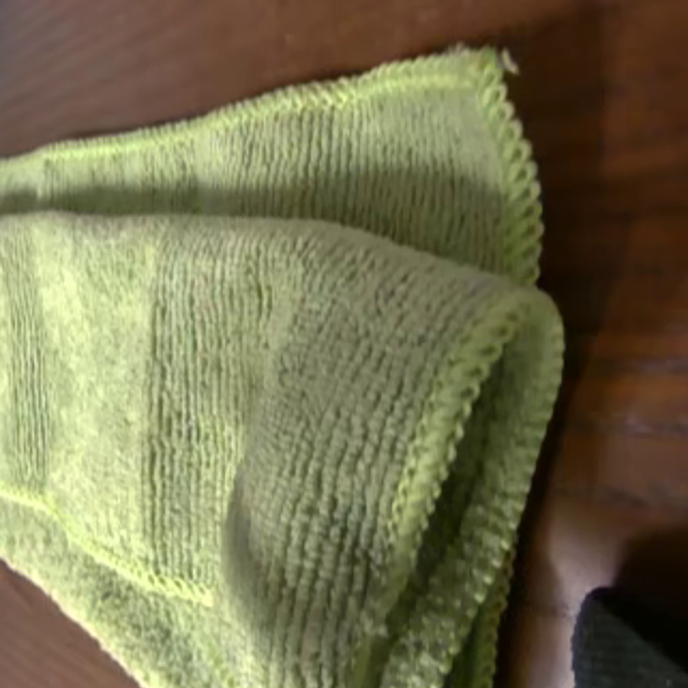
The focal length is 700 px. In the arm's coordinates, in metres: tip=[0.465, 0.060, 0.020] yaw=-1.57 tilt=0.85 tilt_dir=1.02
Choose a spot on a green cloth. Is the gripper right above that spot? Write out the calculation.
Green cloth: pixel (219, 313)
Going straight down, the gripper lands at: (247, 638)
Error right in the image ≈ -0.020 m
Error up in the image ≈ 0.046 m
Image right, in the arm's axes = (cos(yaw), sin(yaw)) = (cos(-1.57), sin(-1.57)) = (0.001, -1.000)
Image up, in the arm's axes = (-sin(yaw), cos(yaw)) = (1.000, 0.001)
Move = error right × image right + error up × image up = -0.020 × (0.001, -1.000) + 0.046 × (1.000, 0.001) = (0.046, 0.020) m
New position = tip + move = (0.465, 0.060) + (0.046, 0.020) = (0.511, 0.080) m
Length of the move = √(0.046² + 0.020²) = 0.050 m
Lined up (within 0.02 m)? 0.050 ≥ 0.02, so no
